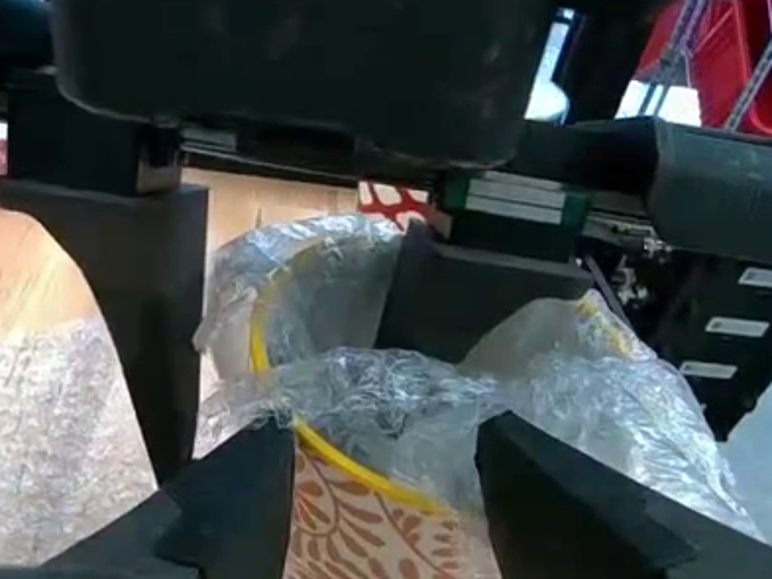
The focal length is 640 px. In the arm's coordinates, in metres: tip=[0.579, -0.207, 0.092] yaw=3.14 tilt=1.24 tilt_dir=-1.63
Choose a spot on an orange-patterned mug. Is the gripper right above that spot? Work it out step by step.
Orange-patterned mug: pixel (374, 568)
Spot straight below the gripper: (387, 442)
Error right in the picture ≈ 0.001 m
Error up in the picture ≈ -0.011 m
Picture right, in the arm's axes = (cos(yaw), sin(yaw)) = (cos(3.14), sin(3.14)) = (-1.000, 0.002)
Picture up, in the arm's axes = (-sin(yaw), cos(yaw)) = (-0.002, -1.000)
Move = error right * picture right + error up * picture up = 0.001 * (-1.000, 0.002) + (-0.011) * (-0.002, -1.000) = (-0.001, 0.011) m
Target = tip + move = (0.579, -0.207) + (-0.001, 0.011) = (0.578, -0.196) m
Distance to move = sqrt((-0.001)^2 + 0.011^2) = 0.011 m
Lined up (within 0.02 m)? 0.011 < 0.02, so yes
